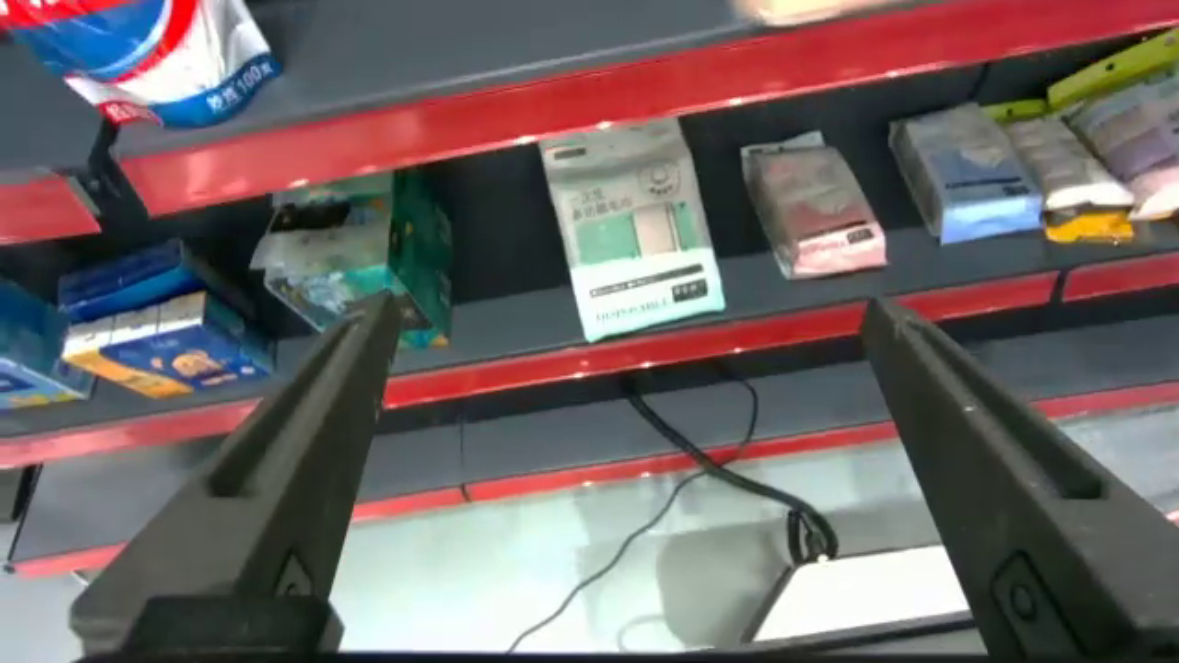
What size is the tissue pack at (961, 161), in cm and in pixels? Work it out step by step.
True size ≈ 17.3 cm
Edges: (939, 113), (994, 234)
Size in the image = √((994 − 939)² + (234 − 113)²) = 133 px
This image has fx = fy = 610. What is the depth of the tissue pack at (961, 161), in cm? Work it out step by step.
Depth = focal length × true size / size in the image = 610 × 17.3 / 133 = 79.3 cm
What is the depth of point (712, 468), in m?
1.033
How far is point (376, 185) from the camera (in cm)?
62.2
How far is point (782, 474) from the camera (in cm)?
112.9
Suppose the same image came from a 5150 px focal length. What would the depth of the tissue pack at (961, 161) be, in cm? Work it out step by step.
Depth = focal length × true size / size in the image = 5150 × 17.3 / 133 = 669.9 cm
